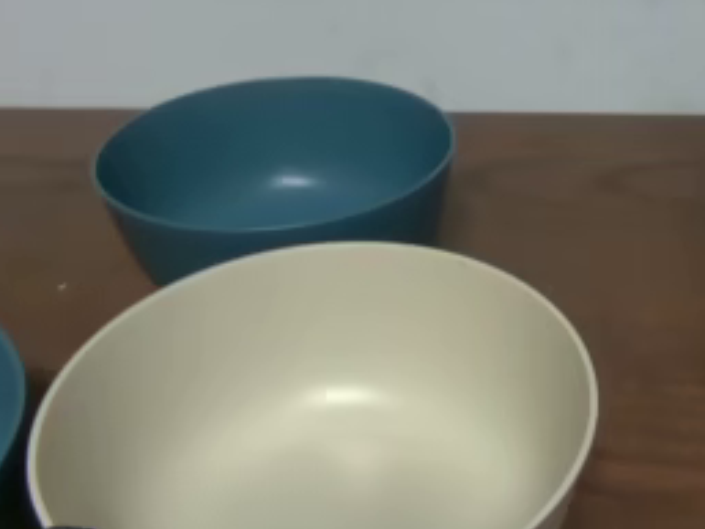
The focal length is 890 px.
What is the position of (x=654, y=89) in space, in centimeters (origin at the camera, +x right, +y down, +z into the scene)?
(20.5, -12.0, 58.0)

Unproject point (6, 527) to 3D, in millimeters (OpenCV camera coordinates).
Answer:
(-101, 79, 288)

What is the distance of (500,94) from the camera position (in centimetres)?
60.3

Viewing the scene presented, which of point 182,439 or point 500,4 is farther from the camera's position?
point 500,4

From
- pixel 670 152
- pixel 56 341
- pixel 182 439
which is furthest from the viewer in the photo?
pixel 670 152

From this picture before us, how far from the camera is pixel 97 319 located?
17.35 inches

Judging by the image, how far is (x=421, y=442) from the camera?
336 mm

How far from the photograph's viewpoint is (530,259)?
450mm

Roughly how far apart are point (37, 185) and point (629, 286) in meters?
0.354

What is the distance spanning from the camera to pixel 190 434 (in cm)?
33.3

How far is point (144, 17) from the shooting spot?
0.621 metres

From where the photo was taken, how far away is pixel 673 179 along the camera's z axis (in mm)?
509

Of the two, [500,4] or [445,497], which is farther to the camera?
[500,4]

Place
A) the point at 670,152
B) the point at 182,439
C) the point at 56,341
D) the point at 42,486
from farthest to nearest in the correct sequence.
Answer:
the point at 670,152, the point at 56,341, the point at 182,439, the point at 42,486

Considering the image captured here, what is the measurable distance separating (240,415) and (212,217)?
17.3 cm

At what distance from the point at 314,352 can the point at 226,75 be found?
330 mm

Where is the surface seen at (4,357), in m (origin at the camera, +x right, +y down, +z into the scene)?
(-0.114, 0.031, 0.321)

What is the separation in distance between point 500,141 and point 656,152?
101mm

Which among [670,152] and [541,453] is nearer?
[541,453]

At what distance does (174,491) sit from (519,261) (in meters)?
0.209

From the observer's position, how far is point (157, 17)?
0.619m

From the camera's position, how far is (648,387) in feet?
1.179

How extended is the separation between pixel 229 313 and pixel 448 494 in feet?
0.342
